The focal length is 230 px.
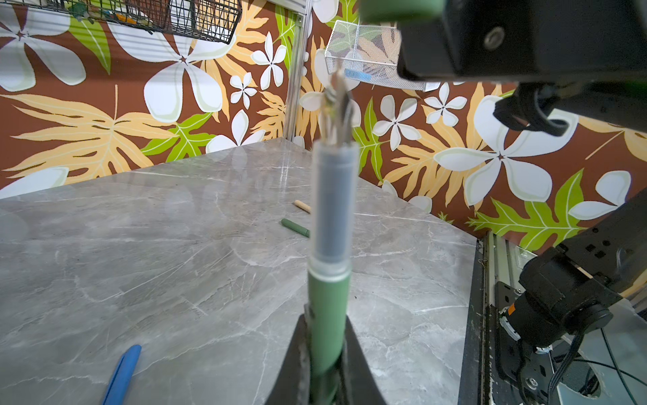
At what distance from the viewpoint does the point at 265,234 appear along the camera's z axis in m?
0.438

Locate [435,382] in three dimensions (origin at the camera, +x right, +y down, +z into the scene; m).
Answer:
(0.146, 0.220, 0.294)

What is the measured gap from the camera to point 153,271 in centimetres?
33.0

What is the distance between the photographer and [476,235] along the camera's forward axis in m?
0.649

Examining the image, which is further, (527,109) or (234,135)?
(234,135)

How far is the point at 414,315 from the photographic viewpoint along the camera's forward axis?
36.7 centimetres

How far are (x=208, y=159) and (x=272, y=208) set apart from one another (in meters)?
0.255

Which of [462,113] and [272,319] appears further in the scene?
[462,113]

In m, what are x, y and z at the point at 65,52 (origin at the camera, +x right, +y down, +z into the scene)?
(-0.416, -0.223, 0.368)

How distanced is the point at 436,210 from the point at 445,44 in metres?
0.692

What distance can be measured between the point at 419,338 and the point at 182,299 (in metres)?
0.342

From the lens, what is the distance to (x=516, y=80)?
0.250 feet

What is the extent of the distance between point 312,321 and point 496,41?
101mm

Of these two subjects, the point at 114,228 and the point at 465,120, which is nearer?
the point at 114,228

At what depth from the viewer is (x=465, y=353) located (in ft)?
1.096

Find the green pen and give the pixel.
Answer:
(329, 304)

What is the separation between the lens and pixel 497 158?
0.557 metres

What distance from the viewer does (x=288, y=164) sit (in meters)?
0.693
